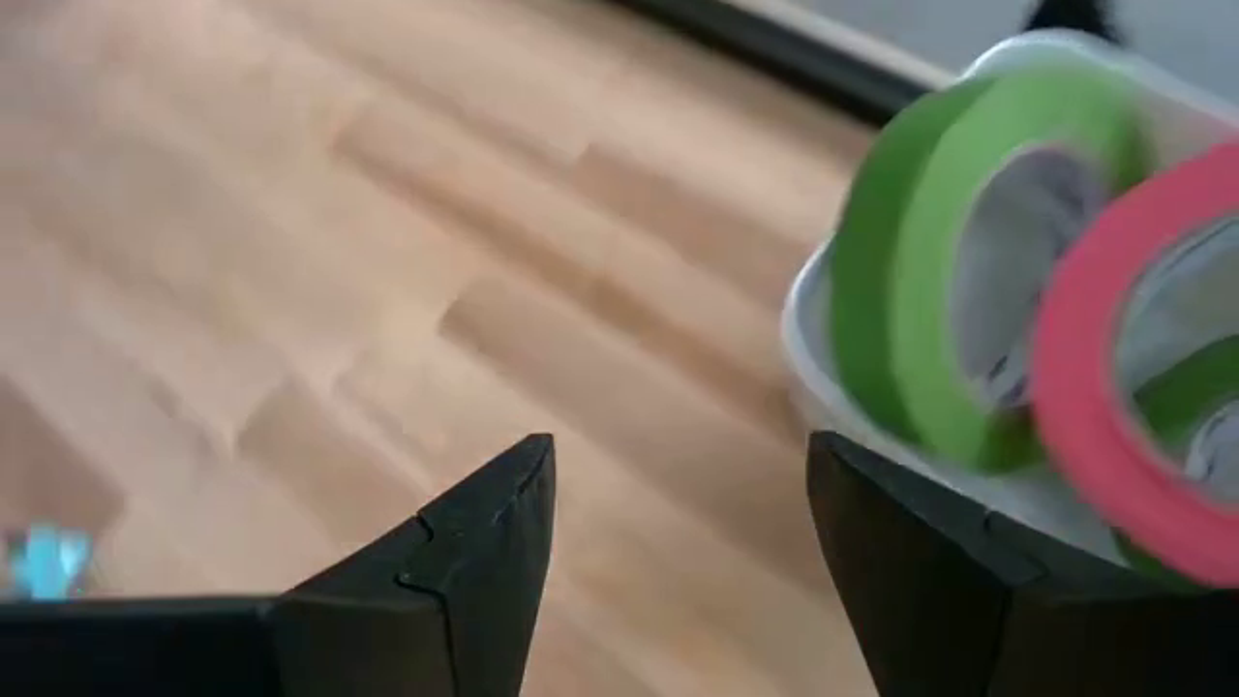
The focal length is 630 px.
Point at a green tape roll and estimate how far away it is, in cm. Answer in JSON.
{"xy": [999, 163], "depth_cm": 16.9}
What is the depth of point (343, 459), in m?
0.270
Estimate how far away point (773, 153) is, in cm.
29.1
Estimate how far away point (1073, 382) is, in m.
0.174
